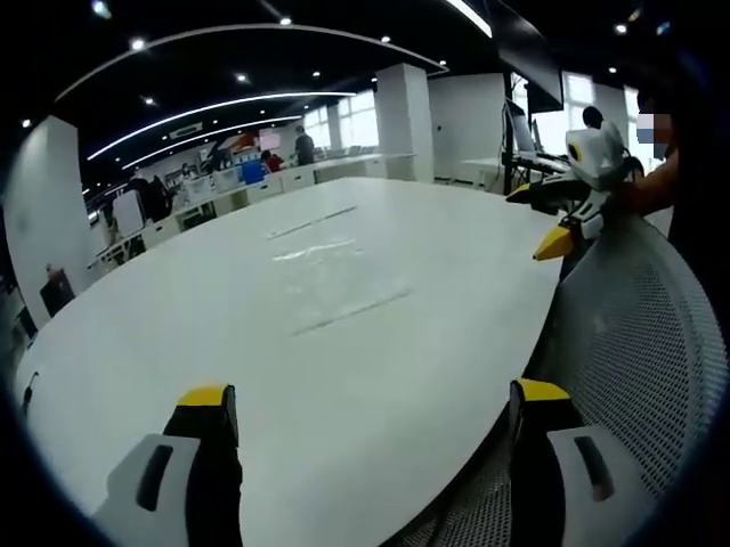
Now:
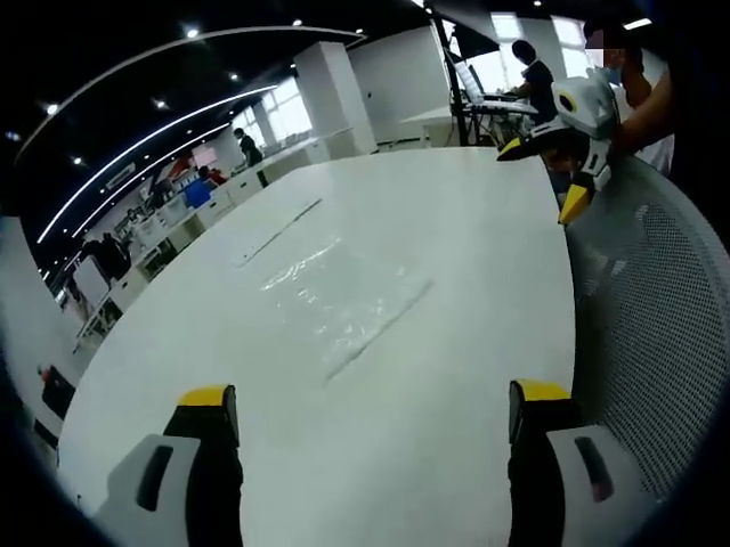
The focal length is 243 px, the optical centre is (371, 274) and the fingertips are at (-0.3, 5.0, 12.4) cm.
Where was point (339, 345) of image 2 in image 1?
[313, 315]
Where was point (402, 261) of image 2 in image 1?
[395, 270]
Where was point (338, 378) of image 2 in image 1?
[302, 338]
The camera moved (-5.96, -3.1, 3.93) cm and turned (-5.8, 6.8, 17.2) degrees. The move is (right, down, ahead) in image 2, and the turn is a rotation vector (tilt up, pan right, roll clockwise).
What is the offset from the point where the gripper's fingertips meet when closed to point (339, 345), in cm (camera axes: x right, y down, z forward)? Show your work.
Same point in image 1: (313, 315)
Lens distortion: small
With the camera's turn undone = (313, 315) rotated by (5.8, -6.8, -17.2) degrees = (295, 311)
Disparity in x = 295 − 339 = -44 px
Pixels from centre = 295 − 371 = -76 px
Depth = (focal length × move right − pixels from centre × move ahead) ÷ disparity = (243 × (-5.96) − (-76) × 3.93) ÷ (-44) = (-1448.28 − (-298.68)) ÷ (-44) = -1149.6 ÷ (-44) = 26.1 cm
Right of the camera ≈ -3.6 cm
Down from the camera ≈ 7.8 cm
From the fingertips = (right, down, depth) − fingertips = (-3.6, 7.8, 26.1) − (-0.3, 5.0, 12.4) = (-3.3, 2.8, 13.7) cm
Between the fingers? no
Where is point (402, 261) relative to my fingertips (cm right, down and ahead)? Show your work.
Same point in image 1: (395, 270)
Lens distortion: small
With the camera's turn undone = (395, 270) rotated by (5.8, -6.8, -17.2) degrees = (361, 243)
Disparity in x = 361 − 402 = -41 px
Pixels from centre = 361 − 371 = -10 px
Depth = (focal length × move right − pixels from centre × move ahead) ÷ disparity = (243 × (-5.96) − (-10) × 3.93) ÷ (-41) = (-1448.28 − (-39.3)) ÷ (-41) = -1408.98 ÷ (-41) = 34.4 cm
Right of the camera = (x − centre x) × depth ÷ focal length = (402 − 371) × 34.4 ÷ 243 = 4.4 cm
Down from the camera = (y − centre y) × depth ÷ focal length = (261 − 274) × 34.4 ÷ 243 = -1.8 cm
From the fingertips = (right, down, depth) − fingertips = (4.4, -1.8, 34.4) − (-0.3, 5.0, 12.4) = (4.7, -6.8, 22.0) cm
Between the fingers? no
